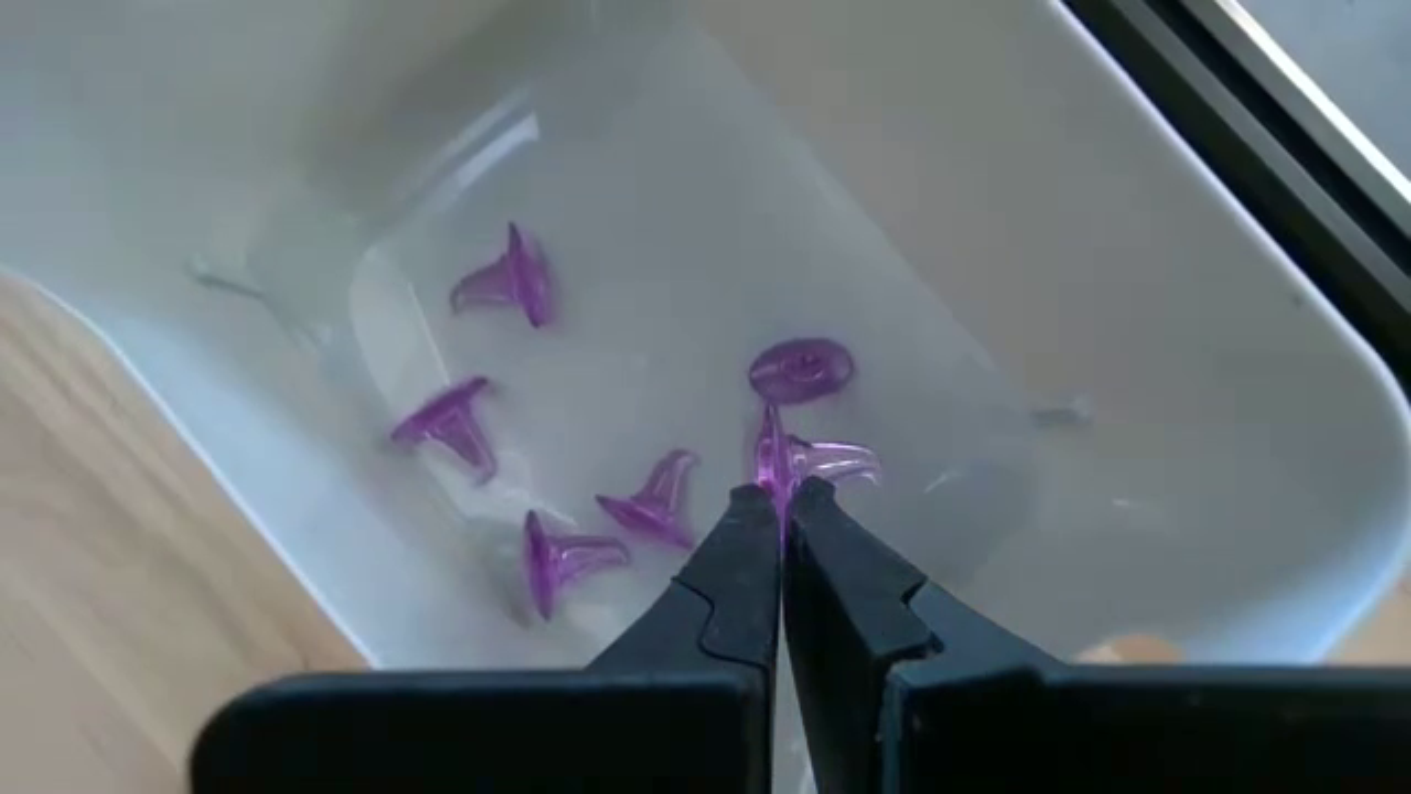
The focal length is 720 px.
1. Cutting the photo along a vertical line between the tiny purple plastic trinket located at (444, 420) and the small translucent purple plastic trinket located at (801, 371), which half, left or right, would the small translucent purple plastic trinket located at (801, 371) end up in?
Right
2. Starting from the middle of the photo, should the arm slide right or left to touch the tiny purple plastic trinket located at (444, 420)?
Left
